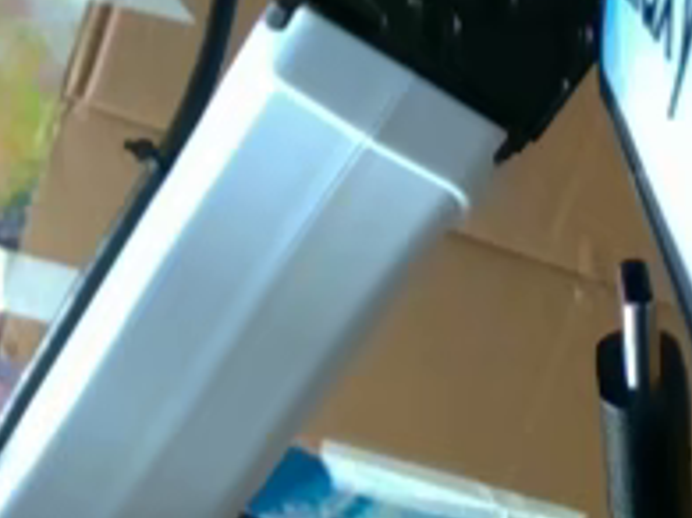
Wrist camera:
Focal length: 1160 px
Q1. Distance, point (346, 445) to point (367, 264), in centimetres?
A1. 77.9 cm

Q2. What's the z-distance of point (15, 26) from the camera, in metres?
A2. 0.961 m

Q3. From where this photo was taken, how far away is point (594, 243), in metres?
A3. 0.929 m

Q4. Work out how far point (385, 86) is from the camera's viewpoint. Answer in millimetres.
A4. 222 mm

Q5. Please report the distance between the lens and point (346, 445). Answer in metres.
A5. 1.004 m

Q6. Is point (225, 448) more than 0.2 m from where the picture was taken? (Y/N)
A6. Y

